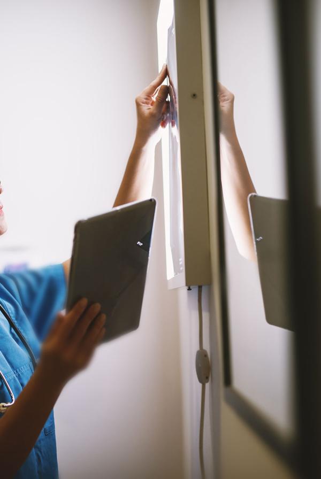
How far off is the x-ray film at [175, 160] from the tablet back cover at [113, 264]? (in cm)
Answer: 32.2 centimeters
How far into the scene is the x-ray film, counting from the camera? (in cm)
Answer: 115.1 centimeters
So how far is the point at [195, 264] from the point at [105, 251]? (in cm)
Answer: 23.3 centimeters
